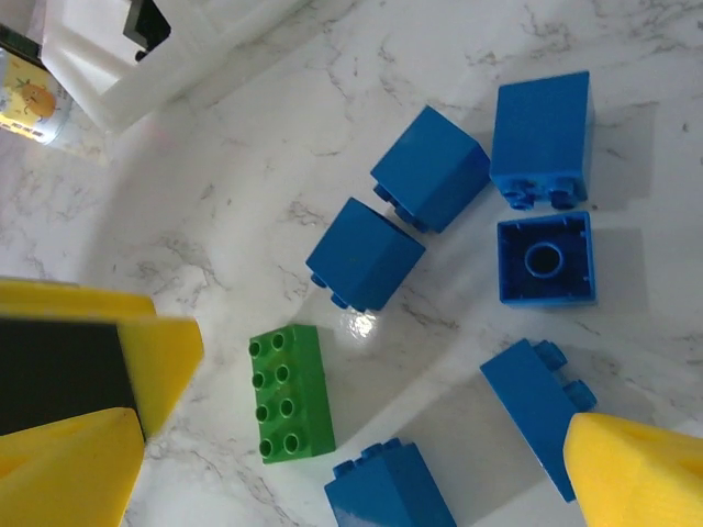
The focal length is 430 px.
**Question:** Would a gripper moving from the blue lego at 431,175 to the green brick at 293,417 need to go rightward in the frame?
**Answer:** no

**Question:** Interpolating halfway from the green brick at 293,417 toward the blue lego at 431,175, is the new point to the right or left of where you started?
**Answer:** right

